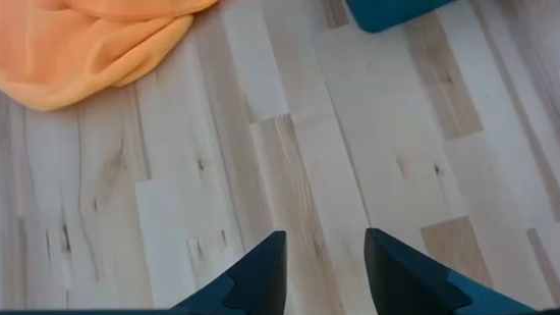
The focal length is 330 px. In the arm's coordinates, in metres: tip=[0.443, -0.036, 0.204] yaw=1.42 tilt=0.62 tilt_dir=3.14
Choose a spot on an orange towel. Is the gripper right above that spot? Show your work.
Orange towel: pixel (60, 49)
Spot straight below the gripper: (329, 264)
Gap right in the image ≈ -0.281 m
Gap up in the image ≈ 0.226 m
Image right, in the arm's axes = (cos(yaw), sin(yaw)) = (cos(1.42), sin(1.42)) = (0.150, 0.989)
Image up, in the arm's axes = (-sin(yaw), cos(yaw)) = (-0.989, 0.150)
Move = gap right × image right + gap up × image up = -0.281 × (0.150, 0.989) + 0.226 × (-0.989, 0.150) = (-0.266, -0.244) m
Target = tip + move = (0.443, -0.036) + (-0.266, -0.244) = (0.177, -0.280) m
Length of the move = √((-0.266)² + (-0.244)²) = 0.361 m
Lined up (within 0.02 m)? 0.361 ≥ 0.02, so no
